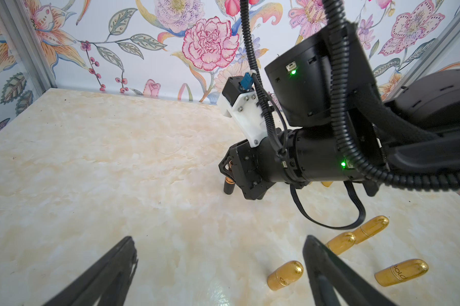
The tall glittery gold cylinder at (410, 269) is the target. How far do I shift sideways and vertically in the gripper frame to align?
right: 262 millimeters, down: 158 millimeters
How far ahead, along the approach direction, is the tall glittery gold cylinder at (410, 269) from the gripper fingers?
about 78 millimeters
